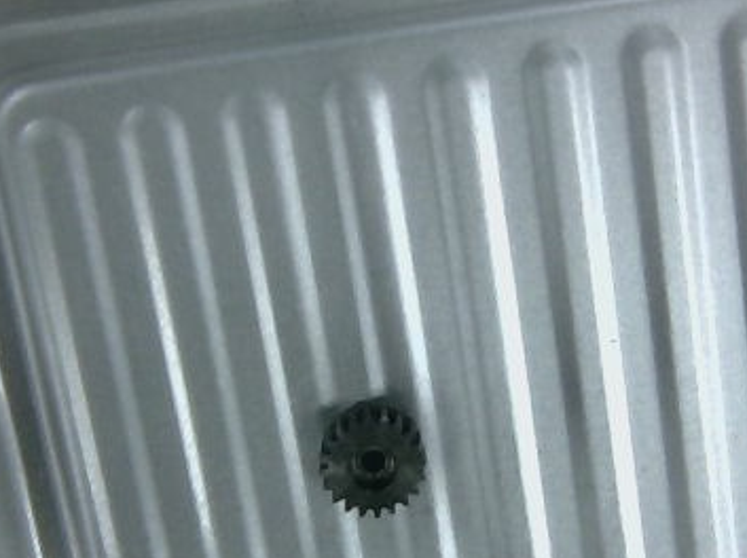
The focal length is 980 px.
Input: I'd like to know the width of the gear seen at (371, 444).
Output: 0.020 metres
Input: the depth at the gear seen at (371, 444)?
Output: 0.193 metres
